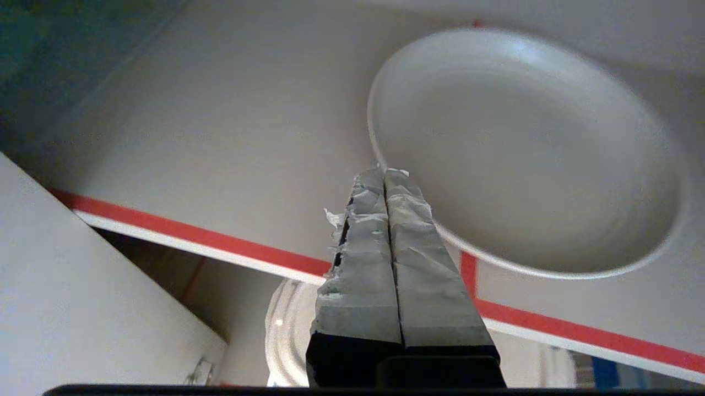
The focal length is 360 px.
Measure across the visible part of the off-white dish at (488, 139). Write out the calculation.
Real span ≈ 19.5 cm
Edge pixels: (371, 90), (676, 218)
Apparent span = √((676 - 371)² + (218 - 90)²) = 331 px
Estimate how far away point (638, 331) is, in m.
0.20
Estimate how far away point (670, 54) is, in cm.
31.5
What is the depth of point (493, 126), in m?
0.26
